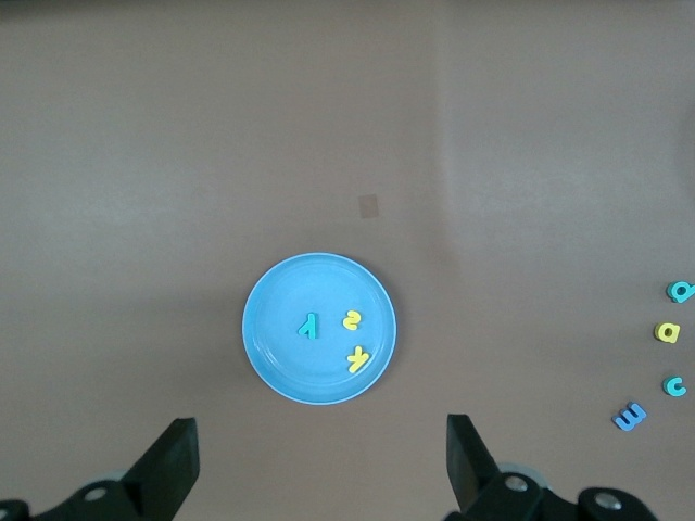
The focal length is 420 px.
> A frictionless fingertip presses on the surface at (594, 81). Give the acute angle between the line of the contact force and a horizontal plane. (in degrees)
90 deg
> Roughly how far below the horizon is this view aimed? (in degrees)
85 deg
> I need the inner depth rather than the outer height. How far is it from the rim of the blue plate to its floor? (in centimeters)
1.7 centimeters
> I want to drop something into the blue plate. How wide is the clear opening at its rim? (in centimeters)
18.8 centimeters
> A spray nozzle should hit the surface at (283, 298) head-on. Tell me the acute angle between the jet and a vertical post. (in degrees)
9 deg
